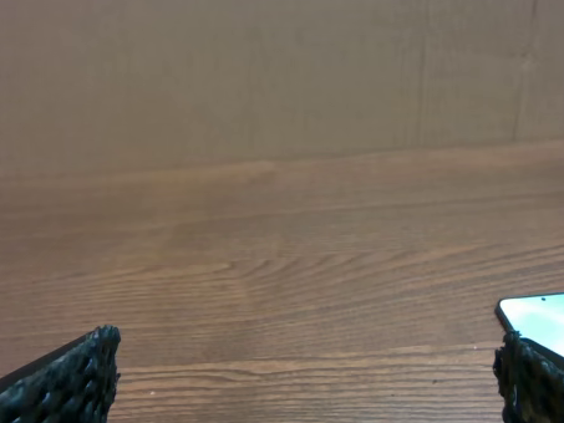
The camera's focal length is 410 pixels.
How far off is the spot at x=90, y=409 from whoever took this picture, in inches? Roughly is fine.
about 3in
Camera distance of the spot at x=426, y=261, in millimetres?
about 373mm
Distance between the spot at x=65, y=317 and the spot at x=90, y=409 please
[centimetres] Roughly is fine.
about 32cm
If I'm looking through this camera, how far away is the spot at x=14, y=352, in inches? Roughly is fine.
about 13in
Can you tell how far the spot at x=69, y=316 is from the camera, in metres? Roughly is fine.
about 0.37m
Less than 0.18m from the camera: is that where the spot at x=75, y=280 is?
no
